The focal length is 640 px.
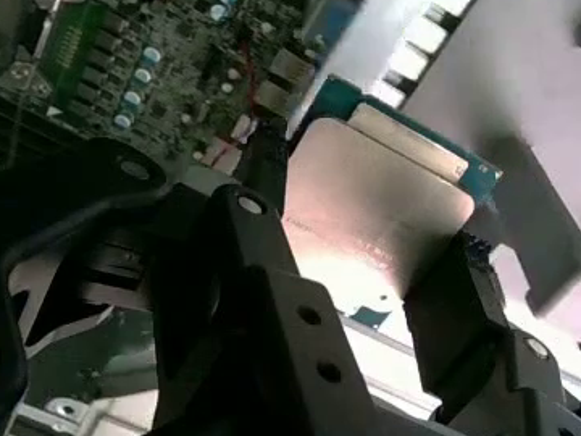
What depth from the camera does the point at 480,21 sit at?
0.334m

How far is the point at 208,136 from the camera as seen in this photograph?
356 mm

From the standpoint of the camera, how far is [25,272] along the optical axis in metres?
0.085

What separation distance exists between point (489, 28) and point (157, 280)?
0.280 meters

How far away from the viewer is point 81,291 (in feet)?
0.343

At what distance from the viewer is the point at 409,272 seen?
150 millimetres

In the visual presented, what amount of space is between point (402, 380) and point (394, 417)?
0.400m

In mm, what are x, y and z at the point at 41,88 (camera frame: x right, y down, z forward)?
(-132, -68, 347)

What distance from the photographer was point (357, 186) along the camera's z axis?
0.468 ft

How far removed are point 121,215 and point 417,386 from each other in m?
0.407

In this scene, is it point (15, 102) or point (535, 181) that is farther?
point (15, 102)

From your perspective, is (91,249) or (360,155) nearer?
(91,249)

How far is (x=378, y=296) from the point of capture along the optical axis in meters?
0.154

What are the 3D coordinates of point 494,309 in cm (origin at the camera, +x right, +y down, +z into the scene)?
(4.1, 1.8, 12.7)

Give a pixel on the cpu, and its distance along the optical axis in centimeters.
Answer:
(372, 196), 14.4 centimeters

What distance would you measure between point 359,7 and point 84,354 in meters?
0.182

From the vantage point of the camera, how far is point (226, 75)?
33.8 centimetres

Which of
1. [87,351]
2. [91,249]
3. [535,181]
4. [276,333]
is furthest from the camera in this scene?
[535,181]
